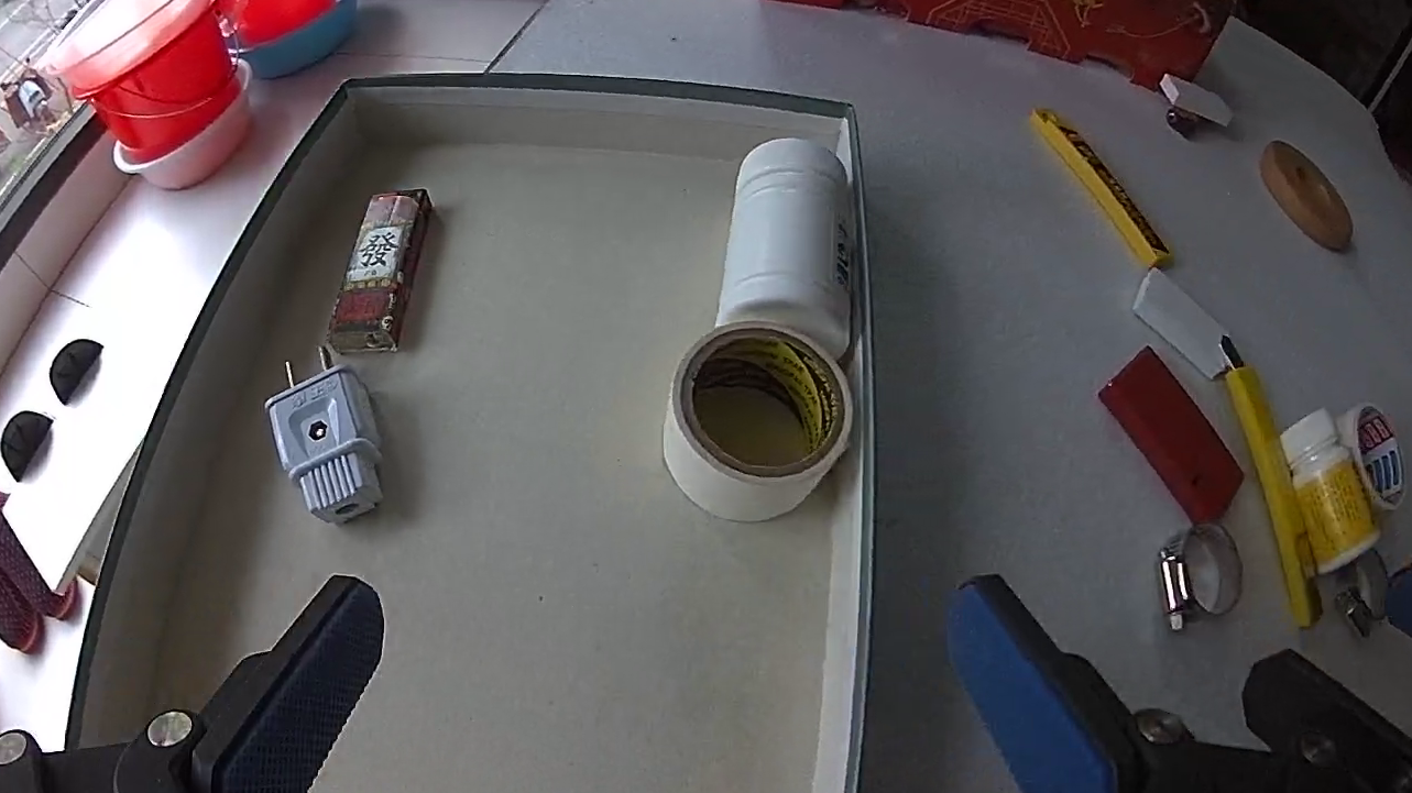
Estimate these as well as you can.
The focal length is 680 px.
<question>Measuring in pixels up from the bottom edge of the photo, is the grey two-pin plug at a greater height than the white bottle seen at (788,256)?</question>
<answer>no</answer>
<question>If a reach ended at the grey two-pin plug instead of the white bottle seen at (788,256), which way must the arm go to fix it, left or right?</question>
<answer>right</answer>
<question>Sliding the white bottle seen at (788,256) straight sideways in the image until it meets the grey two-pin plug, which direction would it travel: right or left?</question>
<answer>left</answer>
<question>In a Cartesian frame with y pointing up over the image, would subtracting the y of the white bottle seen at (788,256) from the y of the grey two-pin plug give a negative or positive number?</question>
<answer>negative</answer>
